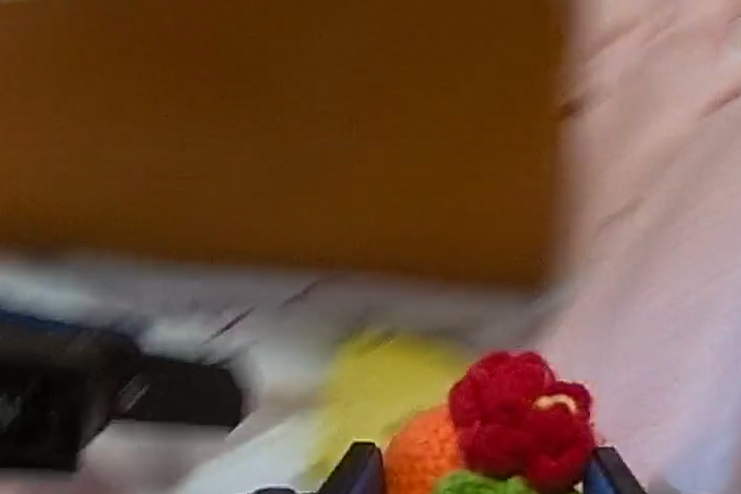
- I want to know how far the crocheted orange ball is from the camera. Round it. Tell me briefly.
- The camera is 6 inches from the crocheted orange ball.
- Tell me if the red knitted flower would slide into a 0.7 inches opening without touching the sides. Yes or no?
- no
